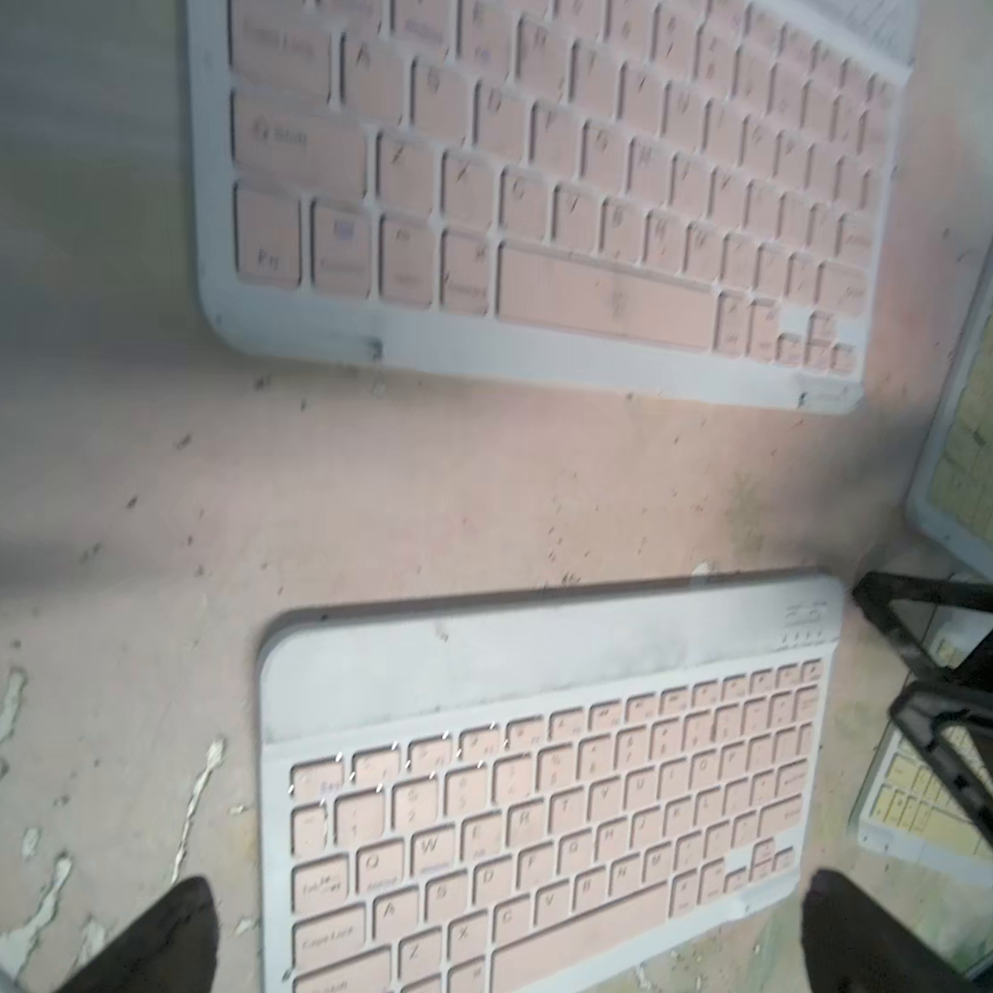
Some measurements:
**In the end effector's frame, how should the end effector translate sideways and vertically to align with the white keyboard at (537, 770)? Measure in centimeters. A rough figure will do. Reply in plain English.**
You'd move 1 cm to the right and 7 cm down.

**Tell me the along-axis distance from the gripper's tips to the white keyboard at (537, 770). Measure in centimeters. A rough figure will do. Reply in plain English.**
About 9 cm along the axis.

